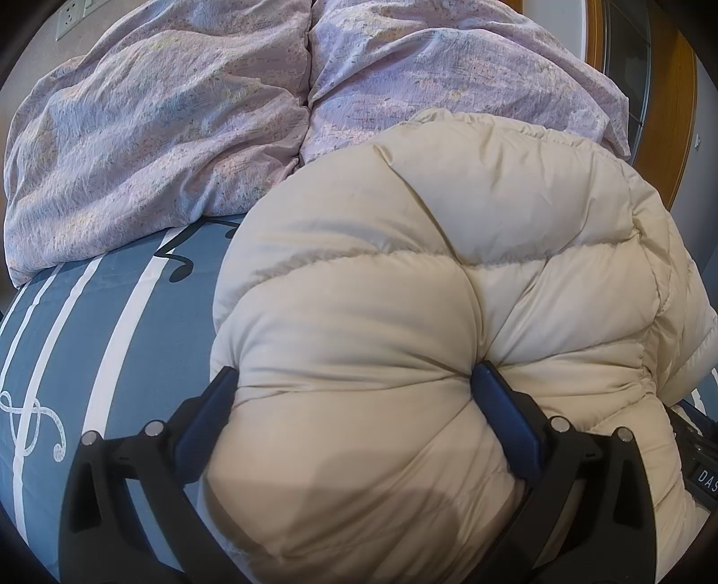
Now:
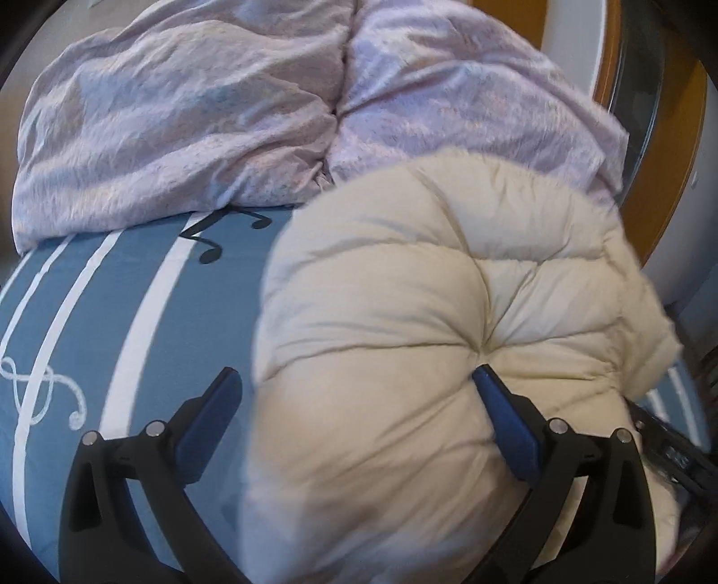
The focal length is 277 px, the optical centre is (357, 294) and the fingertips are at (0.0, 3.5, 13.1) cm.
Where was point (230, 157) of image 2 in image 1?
[196, 165]
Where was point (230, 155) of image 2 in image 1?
[195, 163]
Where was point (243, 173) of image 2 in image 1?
[211, 180]
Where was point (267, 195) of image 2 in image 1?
[240, 200]
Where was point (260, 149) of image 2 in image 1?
[226, 153]
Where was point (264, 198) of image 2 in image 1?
[237, 204]
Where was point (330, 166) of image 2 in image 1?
[305, 161]
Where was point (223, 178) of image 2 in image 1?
[191, 188]
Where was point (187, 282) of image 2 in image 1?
[157, 304]
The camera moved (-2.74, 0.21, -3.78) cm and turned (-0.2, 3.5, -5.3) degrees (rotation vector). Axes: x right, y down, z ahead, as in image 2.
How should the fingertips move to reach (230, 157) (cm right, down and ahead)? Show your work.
Match in image 1: (196, 165)
Lens distortion: too large to triangulate
Depth: about 25.6 cm
Right of the camera: about -14.0 cm
Down from the camera: about -15.1 cm
From the fingertips = (right, down, depth) - fingertips = (-14.0, -15.1, 25.6) - (0.0, 3.5, 13.1) = (-14.0, -18.6, 12.5) cm
Is that point where the fingertips would close? no
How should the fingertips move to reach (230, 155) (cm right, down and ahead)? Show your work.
Match in image 1: (195, 163)
Lens distortion: too large to triangulate
Depth: about 25.4 cm
Right of the camera: about -14.0 cm
Down from the camera: about -15.3 cm
From the fingertips = (right, down, depth) - fingertips = (-14.0, -15.3, 25.4) - (0.0, 3.5, 13.1) = (-14.0, -18.8, 12.3) cm
Is that point where the fingertips would close? no
